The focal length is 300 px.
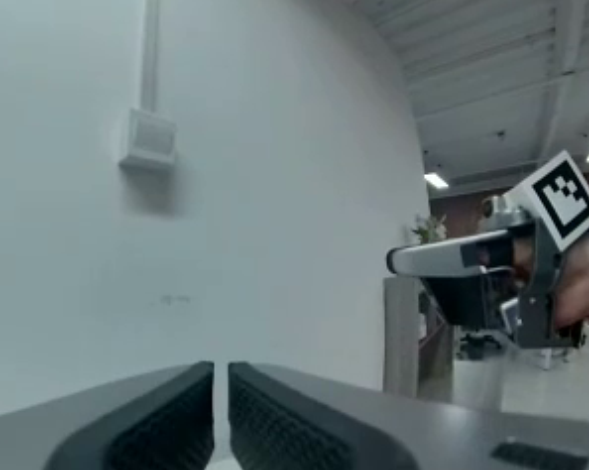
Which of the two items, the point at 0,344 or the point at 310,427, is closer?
the point at 310,427

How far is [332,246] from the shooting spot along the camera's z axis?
0.926m

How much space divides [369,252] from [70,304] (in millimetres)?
1010

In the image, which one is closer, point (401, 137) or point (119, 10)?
point (119, 10)

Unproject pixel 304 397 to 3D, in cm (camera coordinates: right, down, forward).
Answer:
(0.5, 5.0, 8.8)

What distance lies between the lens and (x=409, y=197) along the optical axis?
1681 mm

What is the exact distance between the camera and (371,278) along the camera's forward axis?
1.155 m

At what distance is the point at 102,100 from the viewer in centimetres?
38.8

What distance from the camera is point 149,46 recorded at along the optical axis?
46.3cm

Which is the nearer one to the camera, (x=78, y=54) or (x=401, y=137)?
(x=78, y=54)

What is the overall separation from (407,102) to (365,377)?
1815mm

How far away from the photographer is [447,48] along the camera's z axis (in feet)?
6.749

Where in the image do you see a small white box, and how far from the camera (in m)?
(147, 137), 0.412 m

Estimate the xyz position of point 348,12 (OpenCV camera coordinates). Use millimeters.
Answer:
(345, -1164, 1409)

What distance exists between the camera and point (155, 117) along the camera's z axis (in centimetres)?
42.6

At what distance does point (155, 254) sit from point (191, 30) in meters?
0.502

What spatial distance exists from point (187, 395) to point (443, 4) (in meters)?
2.383

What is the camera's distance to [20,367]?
0.269m
